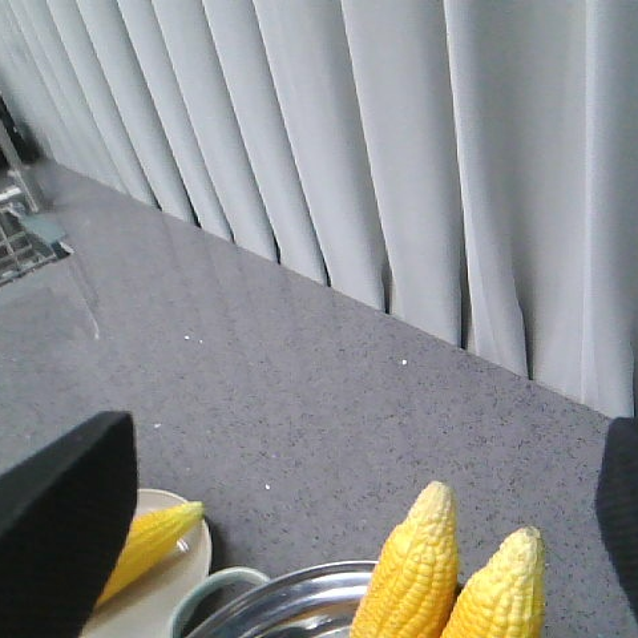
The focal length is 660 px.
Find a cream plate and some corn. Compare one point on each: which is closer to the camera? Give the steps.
Cream plate: pixel (140, 610), depth ≈ 53.9 cm
Corn: pixel (408, 601), depth ≈ 33.3 cm
Compare the depths: 33.3 < 53.9
Closer to the camera: corn
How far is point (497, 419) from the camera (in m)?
0.666
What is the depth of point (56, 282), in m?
1.088
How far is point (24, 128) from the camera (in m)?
1.653
